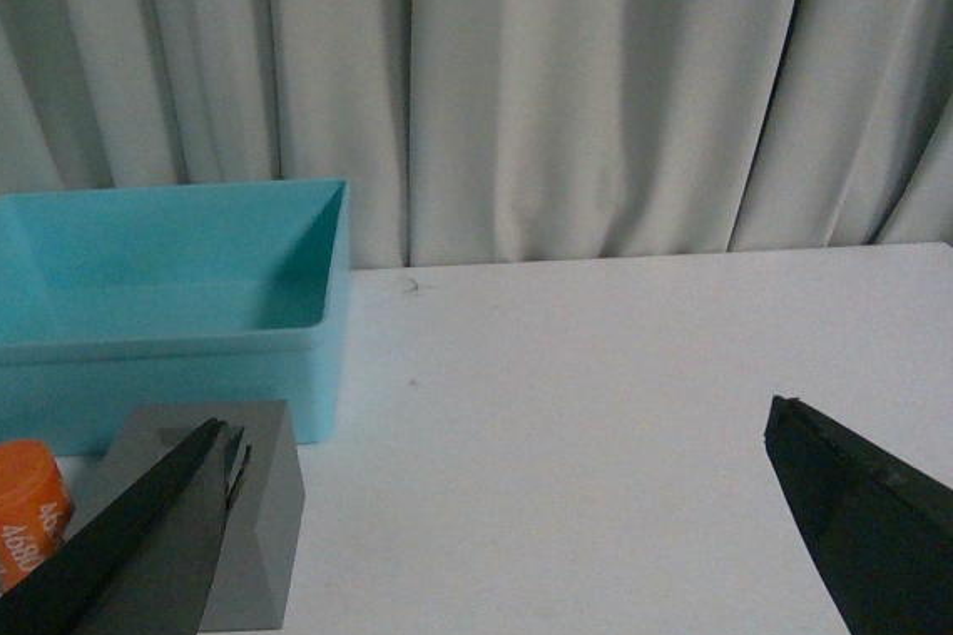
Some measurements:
From the wrist camera's view, if the gripper slides left, is it moving away from or toward the orange plastic cylinder seen at [10, 500]?
toward
If horizontal pixel positions are counted from the image's left edge, is the orange plastic cylinder seen at [10, 500]'s value larger or smaller than the gripper's?
smaller
